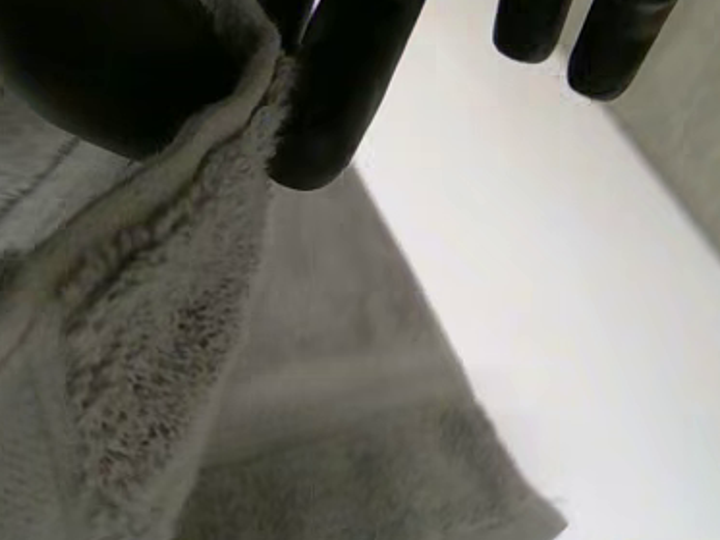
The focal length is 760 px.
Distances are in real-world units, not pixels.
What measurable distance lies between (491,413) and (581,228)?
0.707ft

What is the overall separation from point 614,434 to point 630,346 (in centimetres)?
8.1

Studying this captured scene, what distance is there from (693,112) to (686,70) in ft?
0.123

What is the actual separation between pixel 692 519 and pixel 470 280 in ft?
0.594

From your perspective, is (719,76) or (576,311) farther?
(719,76)

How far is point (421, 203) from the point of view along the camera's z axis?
479mm

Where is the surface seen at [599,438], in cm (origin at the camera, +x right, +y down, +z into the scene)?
(13.4, 9.5, 44.0)

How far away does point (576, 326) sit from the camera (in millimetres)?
491

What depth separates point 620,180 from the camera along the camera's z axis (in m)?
0.649

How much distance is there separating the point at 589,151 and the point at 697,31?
14.0 centimetres

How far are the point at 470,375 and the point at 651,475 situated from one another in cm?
12.7

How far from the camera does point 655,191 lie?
2.198ft

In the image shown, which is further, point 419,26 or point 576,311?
point 419,26

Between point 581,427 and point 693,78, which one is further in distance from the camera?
point 693,78

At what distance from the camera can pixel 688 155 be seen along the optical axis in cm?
67.4

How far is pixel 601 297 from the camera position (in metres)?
0.526

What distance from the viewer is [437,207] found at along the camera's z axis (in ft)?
1.593

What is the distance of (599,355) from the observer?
0.486 m

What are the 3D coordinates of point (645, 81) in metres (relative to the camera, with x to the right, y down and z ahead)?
(0.255, -0.169, 0.695)

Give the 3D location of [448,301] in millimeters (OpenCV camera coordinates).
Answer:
(50, 18, 438)

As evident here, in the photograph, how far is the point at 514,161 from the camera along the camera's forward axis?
1.883 feet
